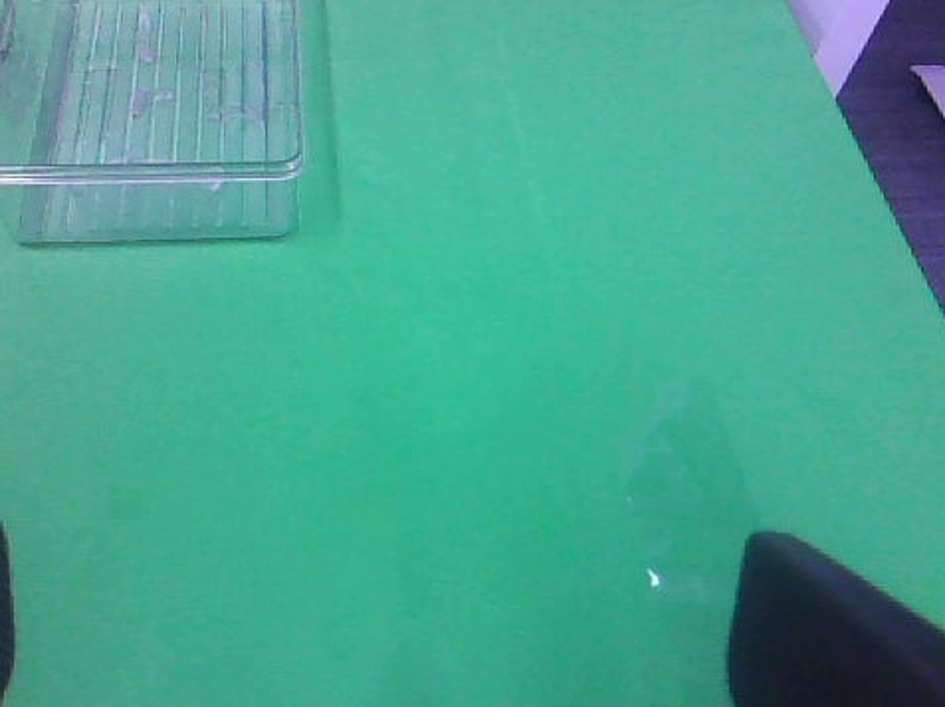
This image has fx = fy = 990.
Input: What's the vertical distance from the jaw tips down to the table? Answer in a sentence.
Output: I'd estimate 21.4cm.
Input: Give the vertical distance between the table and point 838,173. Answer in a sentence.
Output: Its height is 0.0cm.
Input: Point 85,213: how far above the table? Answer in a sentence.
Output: It's 1.7cm up.
